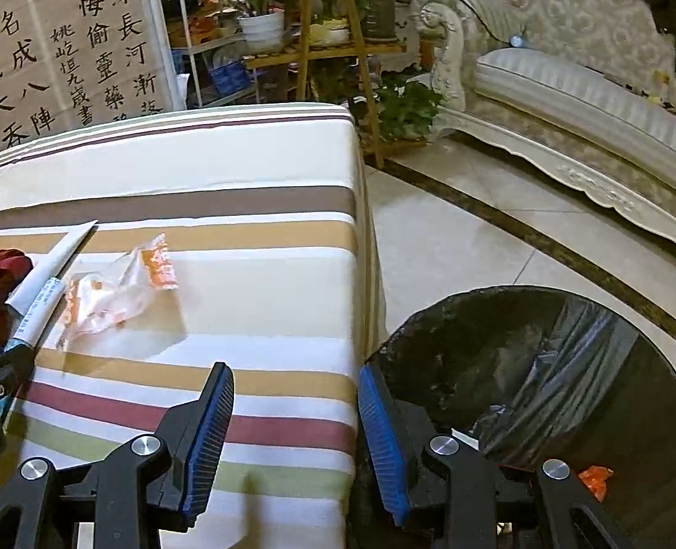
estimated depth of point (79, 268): 20.1 cm
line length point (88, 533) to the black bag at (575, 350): 33.1 cm
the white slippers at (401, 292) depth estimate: not visible
